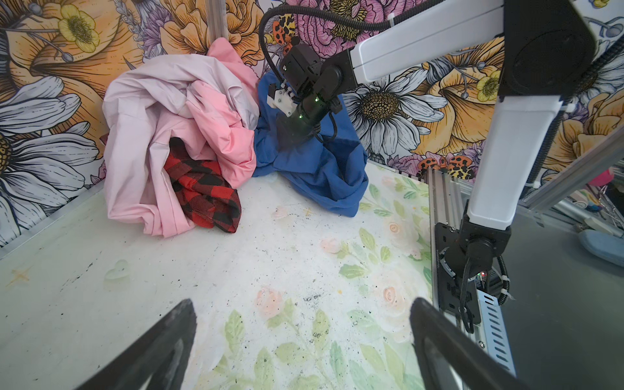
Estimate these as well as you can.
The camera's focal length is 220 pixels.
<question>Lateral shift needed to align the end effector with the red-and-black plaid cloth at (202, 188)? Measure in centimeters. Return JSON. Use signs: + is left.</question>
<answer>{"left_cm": 20.0}</answer>
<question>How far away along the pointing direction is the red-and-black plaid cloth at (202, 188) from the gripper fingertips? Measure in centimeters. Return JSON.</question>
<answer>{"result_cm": 33.4}</answer>
